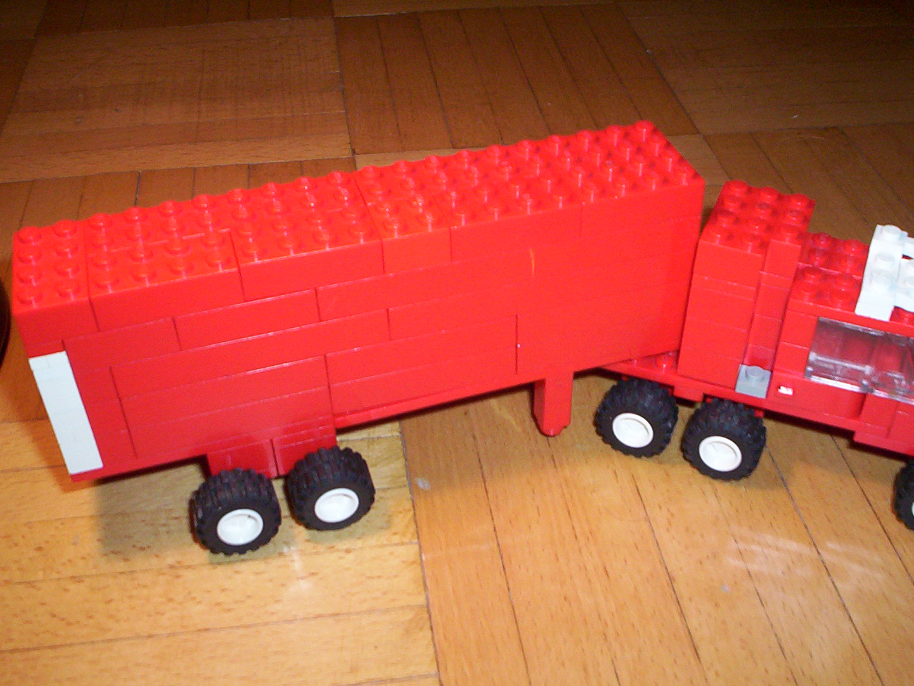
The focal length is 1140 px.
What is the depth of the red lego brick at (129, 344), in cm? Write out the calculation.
Edges: (68, 357), (176, 332)
Physical size ≈ 2.5 cm
Size in the image = sqrt((176 - 68)^2 + (357 - 332)^2) = 111 px
Depth = focal length * physical size / size in the image = 1140 * 2.5 / 111 = 25.7 cm
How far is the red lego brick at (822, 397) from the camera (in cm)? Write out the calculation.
Edges: (770, 385), (863, 405)
Physical size ≈ 2.4 cm
Size in the image = sqrt((863 - 770)^2 + (405 - 385)^2) = 95 px
Depth = focal length * physical size / size in the image = 1140 * 2.4 / 95 = 28.8 cm
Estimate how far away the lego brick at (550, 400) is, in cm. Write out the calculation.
Edges: (554, 374), (550, 436)
Physical size ≈ 1.7 cm
Size in the image = sqrt((554 - 550)^2 + (436 - 374)^2) = 62 px
Depth = focal length * physical size / size in the image = 1140 * 1.7 / 62 = 31.3 cm
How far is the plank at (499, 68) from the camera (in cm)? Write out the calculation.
Edges: (482, 10), (526, 138)
Physical size ≈ 5.9 cm
Size in the image = sqrt((526 - 482)^2 + (138 - 10)^2) = 135 px
Depth = focal length * physical size / size in the image = 1140 * 5.9 / 135 = 49.8 cm
